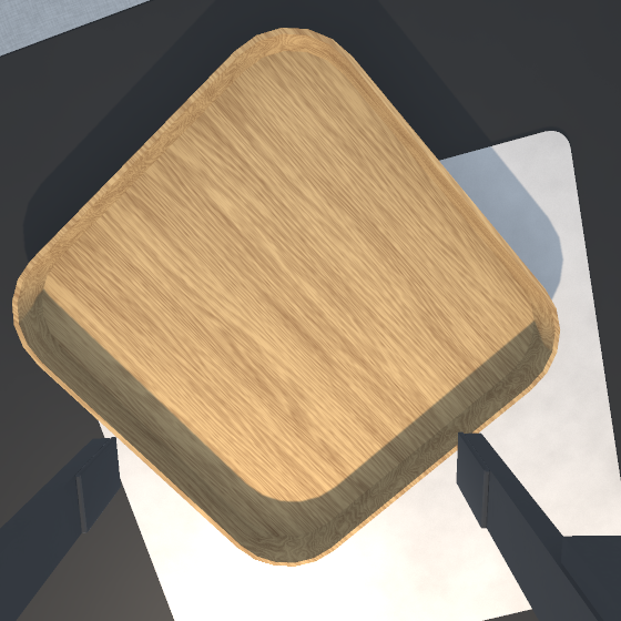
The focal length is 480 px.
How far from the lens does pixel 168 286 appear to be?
358 millimetres

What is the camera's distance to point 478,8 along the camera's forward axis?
1.076ft

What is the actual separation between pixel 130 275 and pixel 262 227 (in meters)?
0.105

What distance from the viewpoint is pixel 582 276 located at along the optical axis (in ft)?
1.192

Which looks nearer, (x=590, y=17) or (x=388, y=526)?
(x=590, y=17)

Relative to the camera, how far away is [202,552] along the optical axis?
0.406m

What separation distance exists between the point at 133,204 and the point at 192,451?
0.197m

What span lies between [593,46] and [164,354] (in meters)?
0.382

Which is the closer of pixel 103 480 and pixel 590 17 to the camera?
pixel 103 480

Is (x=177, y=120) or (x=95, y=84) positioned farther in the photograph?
(x=95, y=84)

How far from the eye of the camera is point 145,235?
350mm

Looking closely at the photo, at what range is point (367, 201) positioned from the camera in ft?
1.140

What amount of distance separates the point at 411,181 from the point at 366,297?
9.1 cm

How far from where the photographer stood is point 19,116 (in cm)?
33.8

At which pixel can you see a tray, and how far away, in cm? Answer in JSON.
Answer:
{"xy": [286, 303], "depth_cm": 36.1}

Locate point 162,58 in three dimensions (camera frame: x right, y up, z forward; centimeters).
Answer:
(-10.3, 17.5, 33.2)

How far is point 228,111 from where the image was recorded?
0.334 meters

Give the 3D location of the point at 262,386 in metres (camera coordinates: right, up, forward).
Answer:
(-0.038, -0.060, 0.374)
